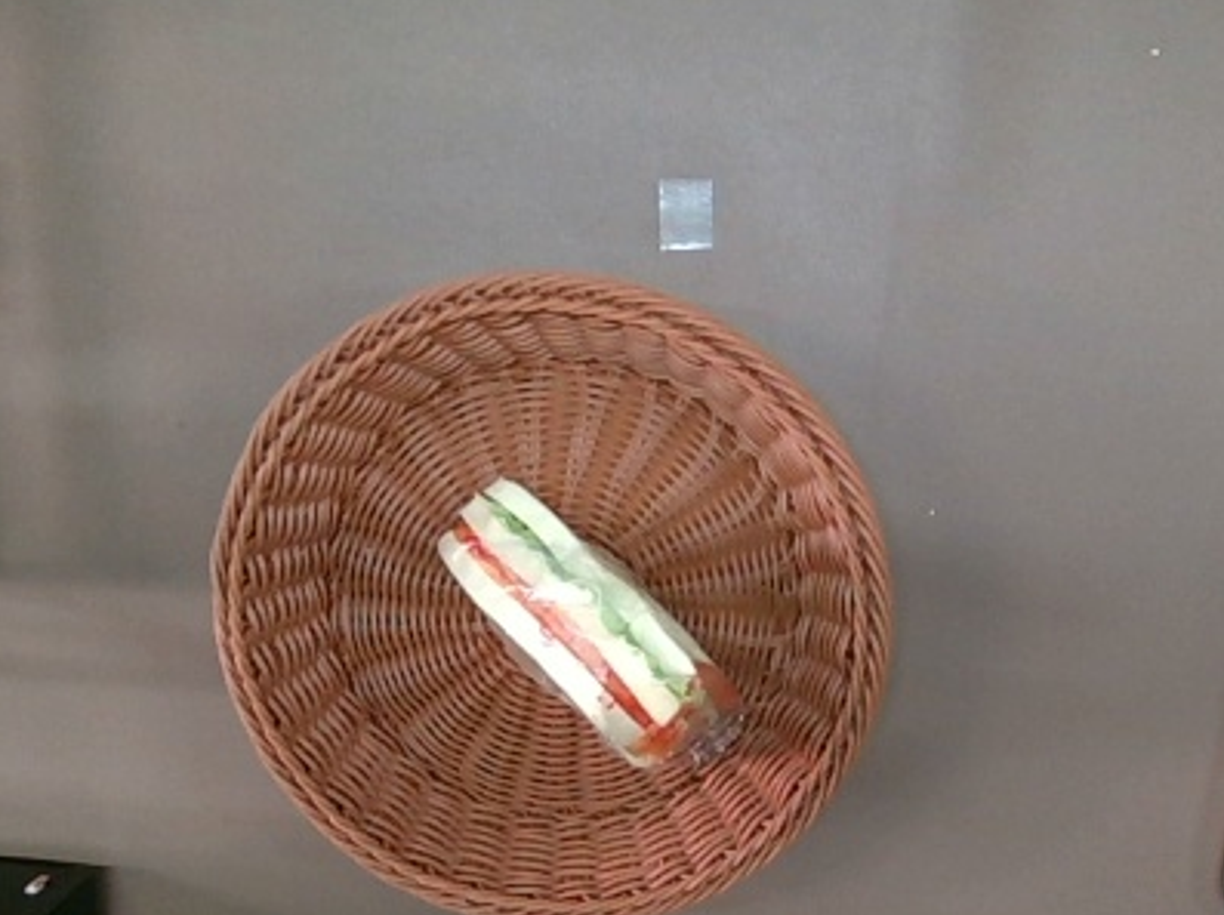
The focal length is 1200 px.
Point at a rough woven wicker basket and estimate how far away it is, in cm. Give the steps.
Location: (661, 429)
Edge pixels: (217, 600), (889, 600)
Span in the image = 889 − 217 = 672 px
Real span ≈ 29.0 cm
Depth = focal length × real span / span in the image = 1200 × 29.0 / 672 = 51.8 cm
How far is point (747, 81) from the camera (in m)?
0.522
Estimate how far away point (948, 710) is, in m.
0.589
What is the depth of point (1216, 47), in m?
0.519
